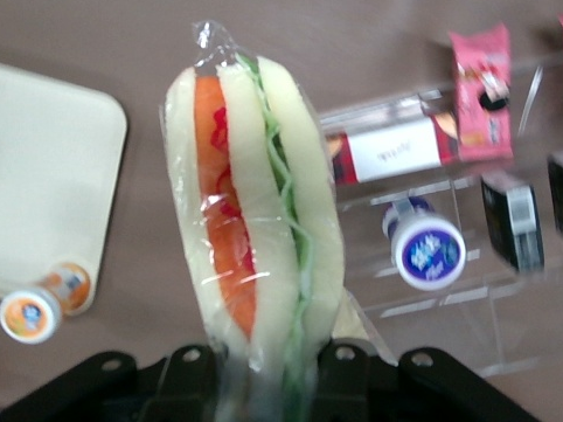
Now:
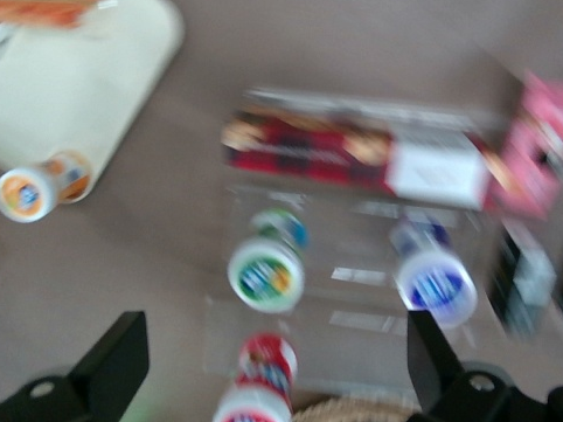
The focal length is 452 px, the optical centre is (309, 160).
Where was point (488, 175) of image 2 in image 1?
[445, 136]
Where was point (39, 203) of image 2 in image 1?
[45, 318]
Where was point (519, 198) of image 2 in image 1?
[487, 148]
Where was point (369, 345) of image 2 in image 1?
hidden
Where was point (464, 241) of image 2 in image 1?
[460, 211]
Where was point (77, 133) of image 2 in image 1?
[65, 243]
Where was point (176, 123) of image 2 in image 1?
[153, 199]
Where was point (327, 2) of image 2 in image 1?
[248, 41]
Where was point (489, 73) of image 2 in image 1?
[417, 48]
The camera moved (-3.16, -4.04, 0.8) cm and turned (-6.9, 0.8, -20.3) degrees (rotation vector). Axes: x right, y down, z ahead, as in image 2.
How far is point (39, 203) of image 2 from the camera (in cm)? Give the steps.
In image 1: (45, 318)
Lens distortion: small
With the camera's turn undone = (45, 318) rotated by (6.9, -0.8, 20.3) degrees = (14, 162)
Shift in y = 162 − 203 = -41 px
Pixels from centre = 162 − 160 = 2 px
Depth = (focal length × move down − pixels from centre × move ahead) ÷ shift = (452 × (-4.04) − 2 × 0.8) ÷ (-41) = (-1826.08 − 1.6) ÷ (-41) = -1827.68 ÷ (-41) = 44.6 cm
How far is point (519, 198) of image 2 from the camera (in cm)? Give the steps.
In image 1: (487, 148)
Lens distortion: small
With the camera's turn undone = (487, 148) rotated by (6.9, -0.8, 20.3) degrees = (483, 156)
Shift in y = 156 − 198 = -42 px
Pixels from centre = 156 − 160 = -4 px
Depth = (focal length × move down − pixels from centre × move ahead) ÷ shift = (452 × (-4.04) − (-4) × 0.8) ÷ (-42) = (-1826.08 − (-3.2)) ÷ (-42) = -1822.88 ÷ (-42) = 43.4 cm
